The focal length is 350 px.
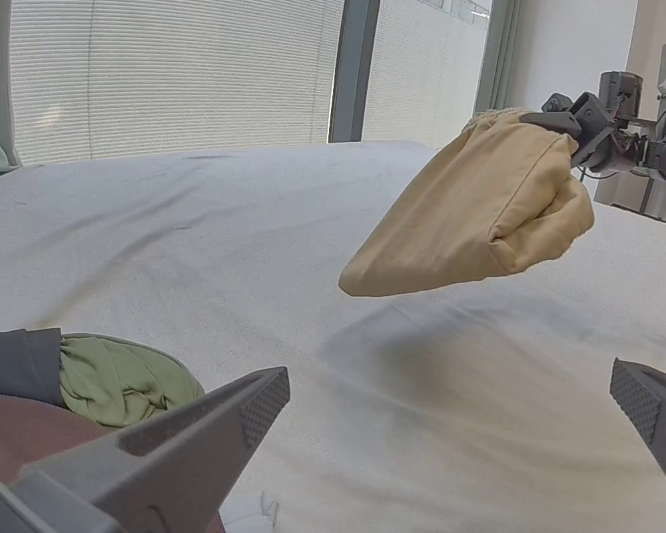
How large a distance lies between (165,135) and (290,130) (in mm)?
529

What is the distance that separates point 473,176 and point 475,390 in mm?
227

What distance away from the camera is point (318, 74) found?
141.5 centimetres

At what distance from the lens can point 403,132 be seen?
1.768 metres

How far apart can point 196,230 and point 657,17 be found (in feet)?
9.781

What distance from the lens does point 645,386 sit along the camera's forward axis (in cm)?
6.0

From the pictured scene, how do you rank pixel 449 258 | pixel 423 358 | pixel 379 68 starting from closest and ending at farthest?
1. pixel 449 258
2. pixel 423 358
3. pixel 379 68

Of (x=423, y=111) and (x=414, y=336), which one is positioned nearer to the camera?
(x=414, y=336)

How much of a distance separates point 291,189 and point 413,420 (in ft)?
2.147

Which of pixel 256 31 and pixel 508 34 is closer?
pixel 256 31

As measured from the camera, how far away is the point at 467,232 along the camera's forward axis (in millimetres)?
220

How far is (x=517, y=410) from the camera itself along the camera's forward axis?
312 mm

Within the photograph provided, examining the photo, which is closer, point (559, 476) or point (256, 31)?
point (559, 476)

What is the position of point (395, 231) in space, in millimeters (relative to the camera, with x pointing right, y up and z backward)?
(49, 28, -276)

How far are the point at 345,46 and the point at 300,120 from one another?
0.396 meters

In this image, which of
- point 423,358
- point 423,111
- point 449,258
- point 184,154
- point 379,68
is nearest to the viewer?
point 449,258

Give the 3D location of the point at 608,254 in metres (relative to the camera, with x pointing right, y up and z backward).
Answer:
(0.596, 0.002, -0.604)

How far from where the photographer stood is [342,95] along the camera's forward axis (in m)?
1.479

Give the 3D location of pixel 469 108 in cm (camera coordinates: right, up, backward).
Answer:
(85.2, 102.1, -195.4)

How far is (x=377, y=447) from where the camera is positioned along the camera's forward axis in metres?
0.294

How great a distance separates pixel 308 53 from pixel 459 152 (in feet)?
4.440

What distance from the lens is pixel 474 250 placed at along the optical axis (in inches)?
8.31

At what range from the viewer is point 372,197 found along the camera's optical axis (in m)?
0.849
